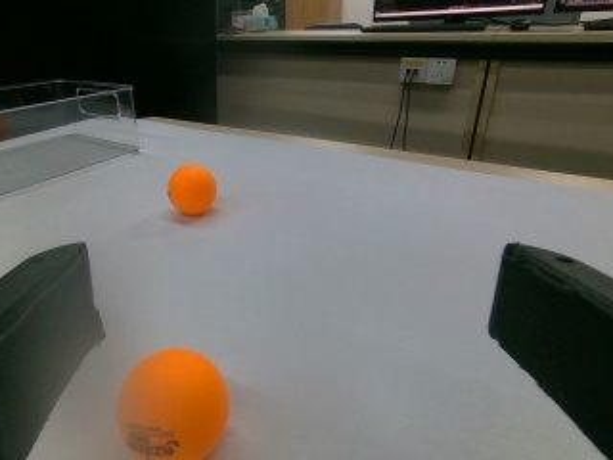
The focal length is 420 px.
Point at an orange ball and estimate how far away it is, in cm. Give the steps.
Position in the image: (192, 183)
Edges: (192, 165), (192, 215)
Apparent size = 215 - 165 = 50 px
True size ~ 3.9 cm
Distance from the camera = focal length * true size / apparent size = 420 * 3.9 / 50 = 32.8 cm
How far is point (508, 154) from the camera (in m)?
1.354
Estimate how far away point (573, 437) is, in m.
0.156
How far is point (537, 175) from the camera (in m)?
0.451
